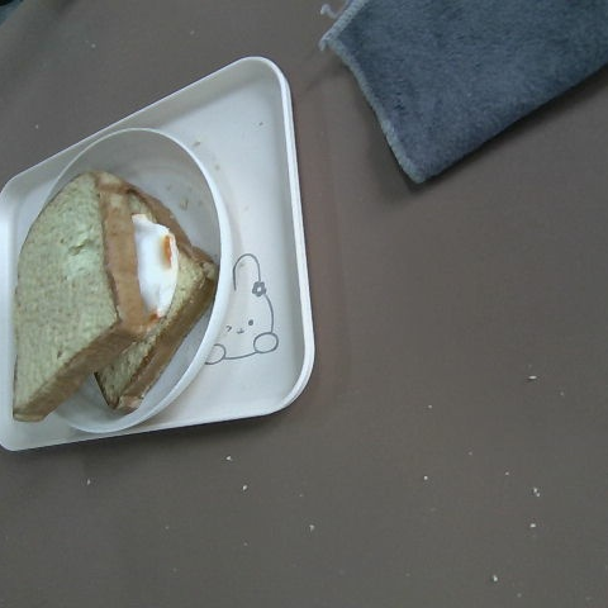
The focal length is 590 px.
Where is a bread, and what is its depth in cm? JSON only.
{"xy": [79, 310], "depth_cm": 34.8}
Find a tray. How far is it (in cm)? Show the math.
Location: (231, 114)
Endpoints: (126, 117), (157, 430)
Apparent size = sqrt((157 - 126)^2 + (430 - 117)^2) = 315 px
Real size: about 22.6 cm
Depth = focal length * real size / apparent size = 590 * 22.6 / 315 = 42.3 cm
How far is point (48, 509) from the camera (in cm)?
43.1
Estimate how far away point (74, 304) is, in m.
0.35
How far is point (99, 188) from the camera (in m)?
0.37
